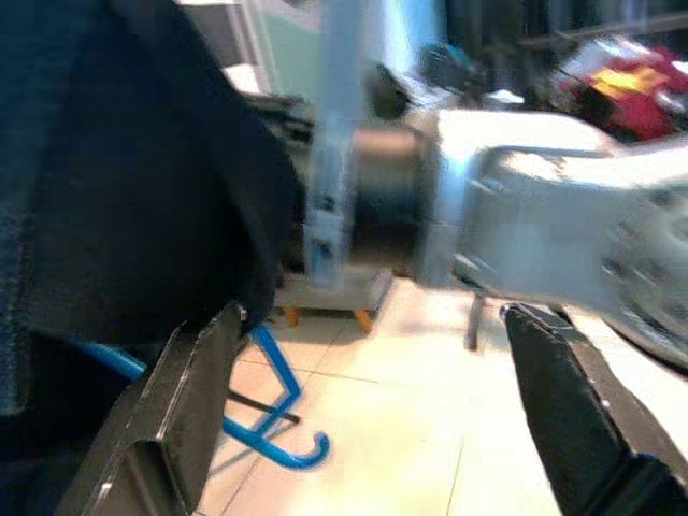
camera depth of point <467, 449>: 95.6 cm
point <638, 278> z-depth: 12.1 cm
farther target (point <615, 452>, point <626, 203>): point <626, 203>
